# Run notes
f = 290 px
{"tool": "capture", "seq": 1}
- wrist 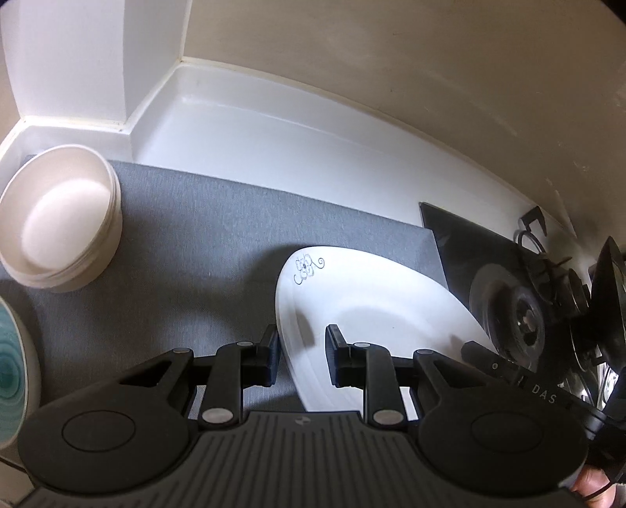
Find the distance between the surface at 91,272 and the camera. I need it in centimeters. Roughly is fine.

18 centimeters

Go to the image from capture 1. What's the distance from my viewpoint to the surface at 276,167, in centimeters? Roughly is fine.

31 centimeters

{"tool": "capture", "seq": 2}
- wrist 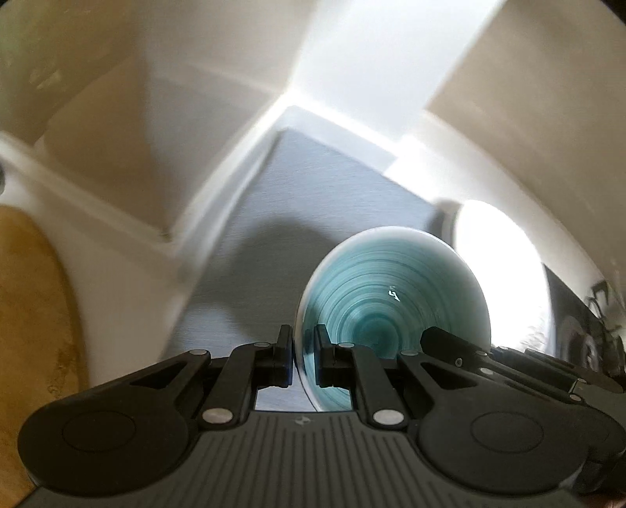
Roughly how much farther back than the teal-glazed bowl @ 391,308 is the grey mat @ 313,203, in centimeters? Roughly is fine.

11 centimeters

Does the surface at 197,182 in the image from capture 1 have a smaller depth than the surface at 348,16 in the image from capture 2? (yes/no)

No

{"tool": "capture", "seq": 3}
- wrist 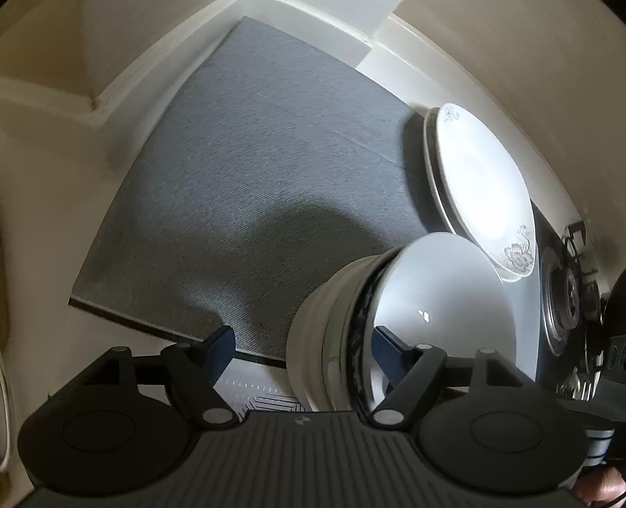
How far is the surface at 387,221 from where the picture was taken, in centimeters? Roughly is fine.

23 centimeters

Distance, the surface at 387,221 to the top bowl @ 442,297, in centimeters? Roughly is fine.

9 centimeters

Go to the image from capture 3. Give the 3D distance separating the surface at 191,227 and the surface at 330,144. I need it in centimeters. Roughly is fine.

13 centimeters

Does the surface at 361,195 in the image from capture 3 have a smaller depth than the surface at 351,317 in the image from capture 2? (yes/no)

No

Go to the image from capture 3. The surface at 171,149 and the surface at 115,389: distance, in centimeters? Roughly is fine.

16 centimeters

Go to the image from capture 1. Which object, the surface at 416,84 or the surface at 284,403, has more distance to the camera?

The surface at 416,84

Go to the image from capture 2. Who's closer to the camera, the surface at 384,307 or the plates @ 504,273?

The surface at 384,307

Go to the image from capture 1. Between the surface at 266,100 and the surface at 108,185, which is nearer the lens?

The surface at 108,185

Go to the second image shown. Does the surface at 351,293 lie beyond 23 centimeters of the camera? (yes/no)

No

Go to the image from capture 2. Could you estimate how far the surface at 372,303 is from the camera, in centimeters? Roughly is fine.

18 centimeters

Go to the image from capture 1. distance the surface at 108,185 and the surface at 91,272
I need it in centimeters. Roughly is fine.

7 centimeters

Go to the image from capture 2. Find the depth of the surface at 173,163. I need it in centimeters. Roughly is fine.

14 centimeters

